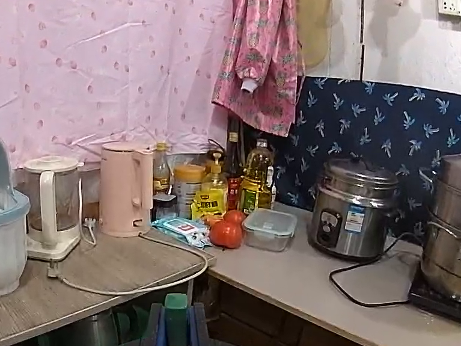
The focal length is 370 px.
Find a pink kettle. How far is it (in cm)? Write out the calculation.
Pixel: (127, 164)
Opposite edges: (99, 189), (152, 190)
Size in the image = sqrt((152 - 99)^2 + (190 - 189)^2) = 53 px
True size: about 14.5 cm
Depth = focal length * true size / size in the image = 370 * 14.5 / 53 = 101.2 cm
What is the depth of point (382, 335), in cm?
66.3
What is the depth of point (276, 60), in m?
1.184
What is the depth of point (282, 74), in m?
1.204
